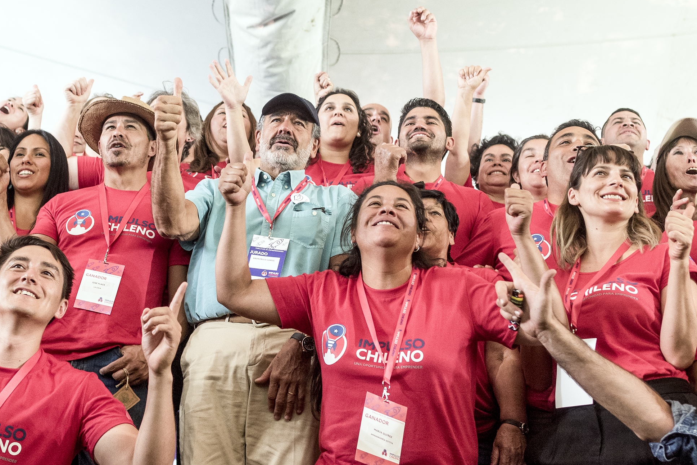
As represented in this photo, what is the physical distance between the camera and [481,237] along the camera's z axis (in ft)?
10.5

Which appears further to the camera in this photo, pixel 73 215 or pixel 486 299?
pixel 73 215

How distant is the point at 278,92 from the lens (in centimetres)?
494

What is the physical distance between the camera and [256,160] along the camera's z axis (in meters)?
3.05

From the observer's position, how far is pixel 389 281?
8.15 feet

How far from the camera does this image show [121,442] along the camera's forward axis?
2.03 metres

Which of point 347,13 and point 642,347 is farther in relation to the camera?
point 347,13

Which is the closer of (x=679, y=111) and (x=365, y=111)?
(x=365, y=111)

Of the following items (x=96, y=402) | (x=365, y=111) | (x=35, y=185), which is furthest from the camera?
(x=365, y=111)

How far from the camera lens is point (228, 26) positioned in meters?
4.75

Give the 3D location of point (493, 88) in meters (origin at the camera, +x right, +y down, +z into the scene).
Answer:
(1.03, -1.05, 5.77)

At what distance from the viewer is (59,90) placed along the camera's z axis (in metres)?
6.31

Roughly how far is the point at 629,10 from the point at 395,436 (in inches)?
154

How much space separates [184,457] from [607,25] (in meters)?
4.13

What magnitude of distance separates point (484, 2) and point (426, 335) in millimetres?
3387

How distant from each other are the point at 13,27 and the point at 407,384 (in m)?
4.94

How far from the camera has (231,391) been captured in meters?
2.39

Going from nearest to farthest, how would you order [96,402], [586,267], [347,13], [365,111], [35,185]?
[96,402], [586,267], [35,185], [365,111], [347,13]

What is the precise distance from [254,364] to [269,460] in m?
0.29

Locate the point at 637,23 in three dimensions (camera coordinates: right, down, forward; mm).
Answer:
(1837, -1360, 5210)

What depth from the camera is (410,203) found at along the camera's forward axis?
2.52m

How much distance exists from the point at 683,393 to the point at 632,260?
1.48 ft

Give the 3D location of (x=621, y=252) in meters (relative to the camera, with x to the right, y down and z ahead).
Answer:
(0.85, 0.06, 2.61)
